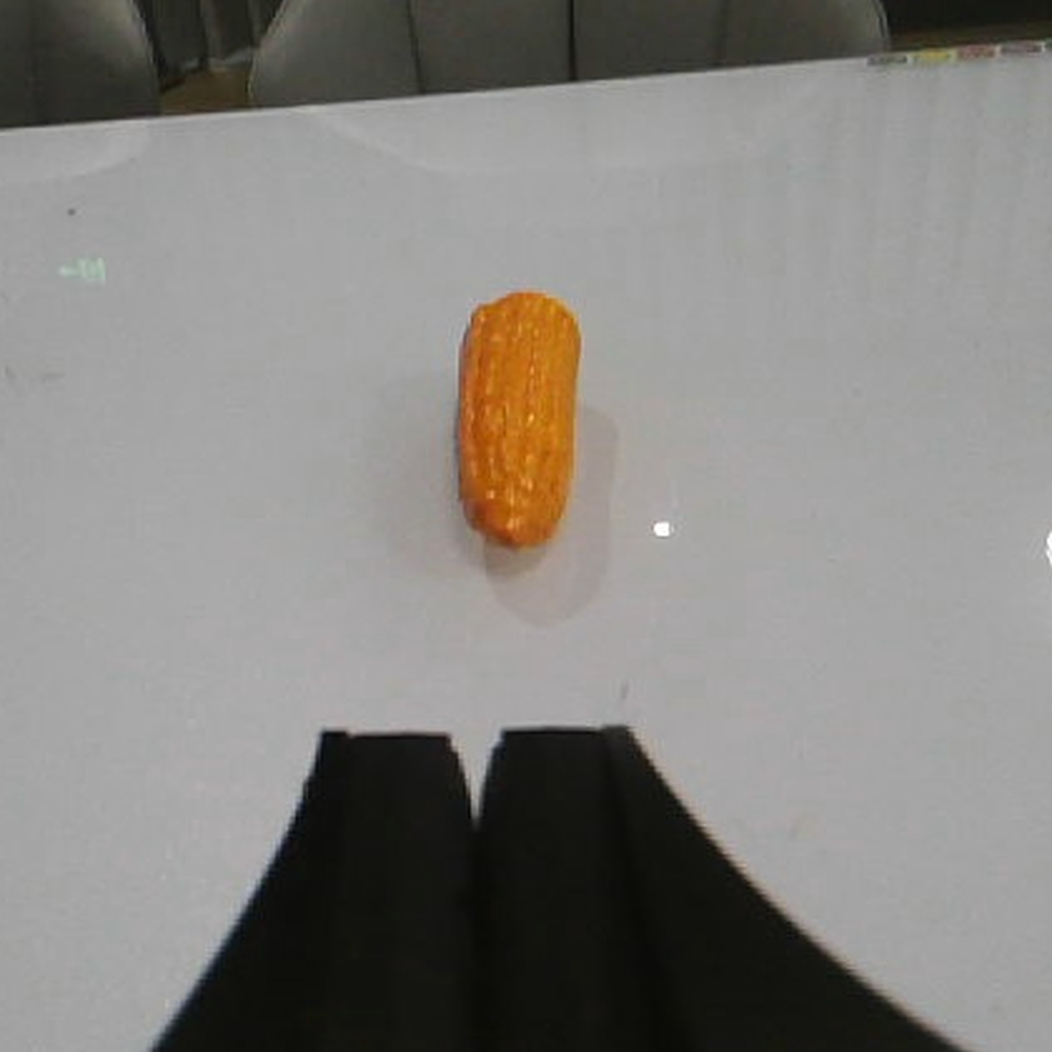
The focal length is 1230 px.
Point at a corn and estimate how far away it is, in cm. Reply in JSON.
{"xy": [524, 341], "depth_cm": 44.8}
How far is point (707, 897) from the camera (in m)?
0.08
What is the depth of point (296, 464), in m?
0.47
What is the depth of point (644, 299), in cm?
56.5
